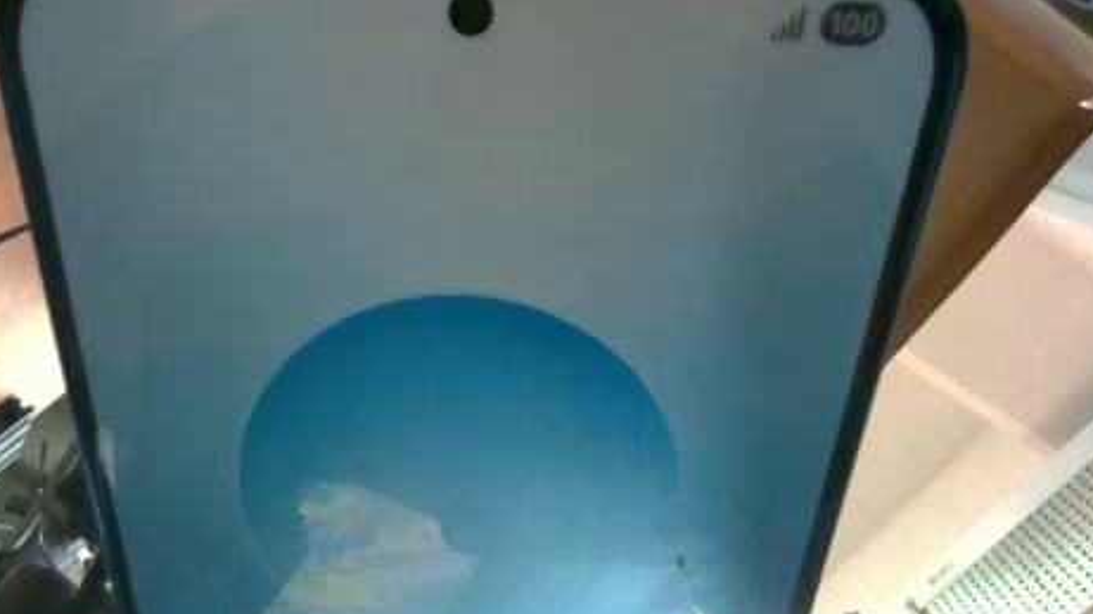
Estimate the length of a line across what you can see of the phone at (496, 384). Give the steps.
Actual span: about 7.6 cm
Edges: (69, 384), (873, 384)
Apparent span = 873 - 69 = 804 px
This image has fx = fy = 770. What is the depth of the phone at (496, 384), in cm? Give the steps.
Distance from the camera = focal length * actual span / apparent span = 770 * 7.6 / 804 = 7.3 cm
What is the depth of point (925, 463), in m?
2.17
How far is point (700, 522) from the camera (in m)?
0.08
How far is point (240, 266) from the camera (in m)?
0.07
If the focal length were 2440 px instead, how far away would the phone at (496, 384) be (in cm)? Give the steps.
Distance from the camera = focal length * actual span / apparent span = 2440 * 7.6 / 804 = 23.1 cm
